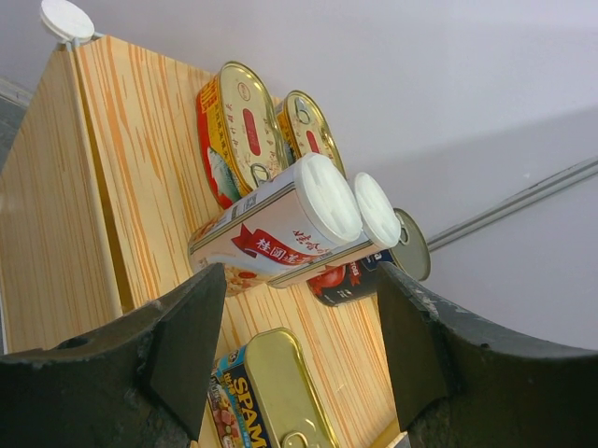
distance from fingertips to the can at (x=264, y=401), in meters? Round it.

roughly 0.11m

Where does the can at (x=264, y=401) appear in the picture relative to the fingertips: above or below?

below

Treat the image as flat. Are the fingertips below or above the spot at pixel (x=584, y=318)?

above

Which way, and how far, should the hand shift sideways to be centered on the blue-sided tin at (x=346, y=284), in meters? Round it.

right 0.04m

